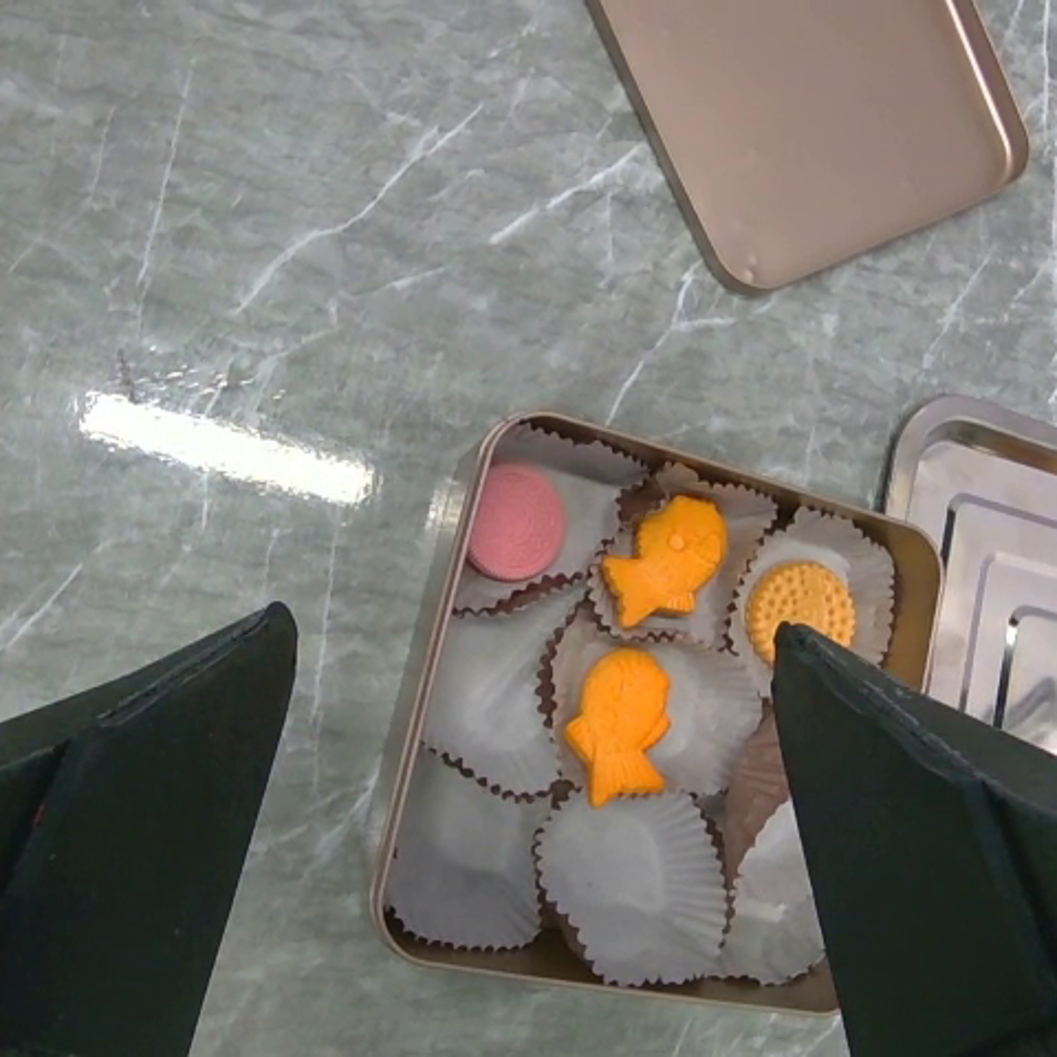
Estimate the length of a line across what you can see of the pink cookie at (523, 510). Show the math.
True span ~ 4.4 cm
Edges: (505, 579), (535, 469)
Apparent span = sqrt((535 - 505)**2 + (579 - 469)**2) = 114 px
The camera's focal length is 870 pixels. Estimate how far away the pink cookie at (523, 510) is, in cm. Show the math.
Distance from the camera = focal length * true span / apparent span = 870 * 4.4 / 114 = 33.6 cm
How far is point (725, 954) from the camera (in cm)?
32.7
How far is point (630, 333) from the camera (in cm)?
36.0
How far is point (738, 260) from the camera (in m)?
0.374
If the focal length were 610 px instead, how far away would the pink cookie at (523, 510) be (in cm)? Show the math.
Distance from the camera = focal length * true span / apparent span = 610 * 4.4 / 114 = 23.5 cm
